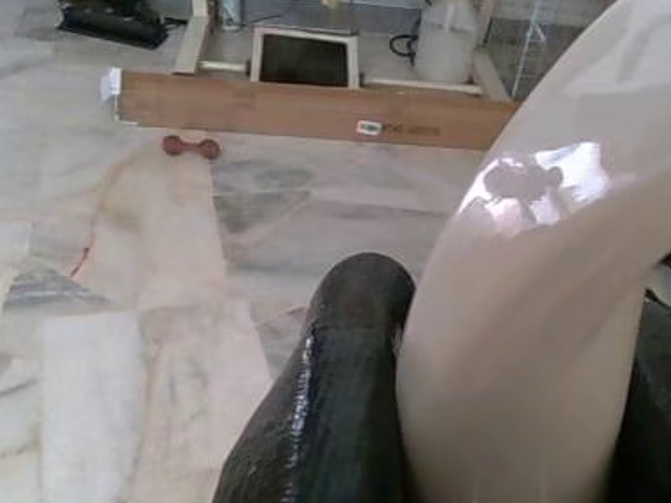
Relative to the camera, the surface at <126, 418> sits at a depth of 92.3 centimeters.
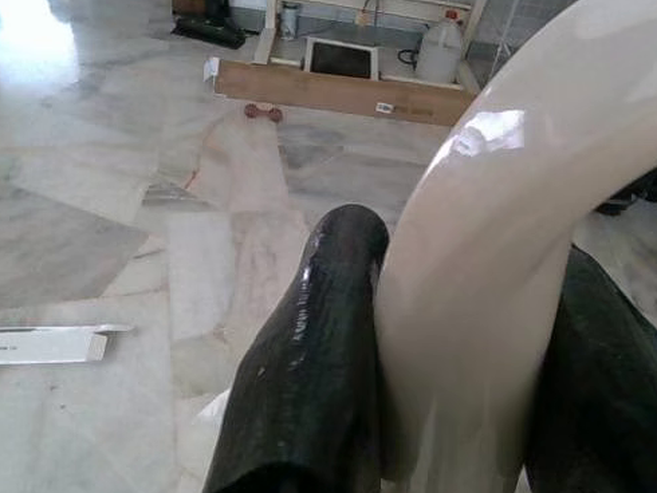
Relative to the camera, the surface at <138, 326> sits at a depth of 95.0 centimeters.
